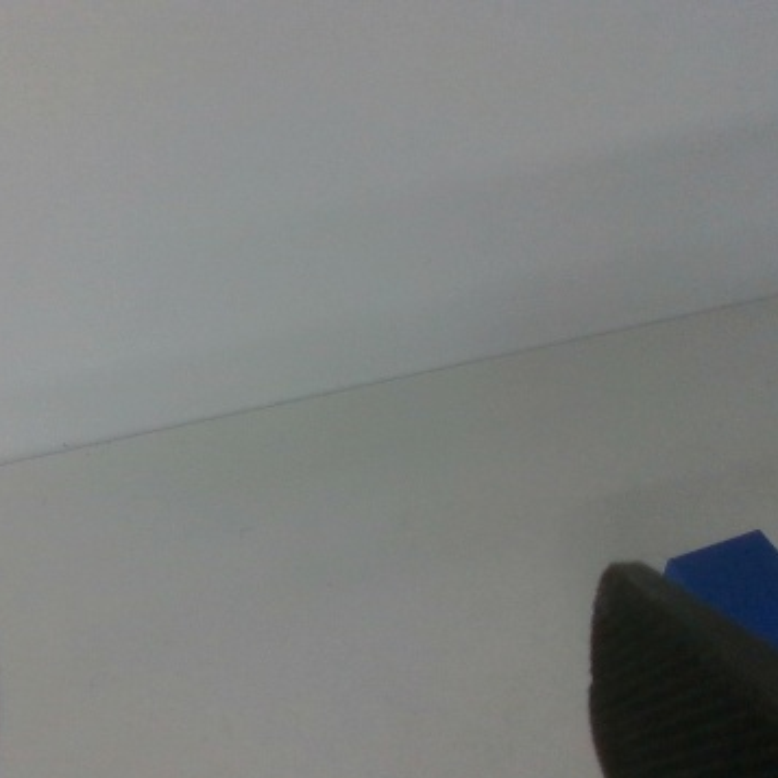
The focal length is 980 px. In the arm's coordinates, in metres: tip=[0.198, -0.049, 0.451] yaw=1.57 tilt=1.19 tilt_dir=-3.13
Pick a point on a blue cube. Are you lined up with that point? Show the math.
Blue cube: pixel (748, 593)
Where the gripper would land if lowered vertically: below the image
Error right in the image ~ 0.199 m
Error up in the image ~ 0.190 m
Image right, in the arm's axes = (cos(yaw), sin(yaw)) = (cos(1.57), sin(1.57)) = (0.001, 1.000)
Image up, in the arm's axes = (-sin(yaw), cos(yaw)) = (-1.000, 0.001)
Move = error right * image right + error up * image up = 0.199 * (0.001, 1.000) + 0.190 * (-1.000, 0.001) = (-0.190, 0.199) m
New position = tip + move = (0.198, -0.049) + (-0.190, 0.199) = (0.008, 0.150) m
Length of the move = sqrt((-0.190)**2 + 0.199**2) = 0.275 m
Lined up (within 0.02 m)? 0.275 >= 0.02, so no
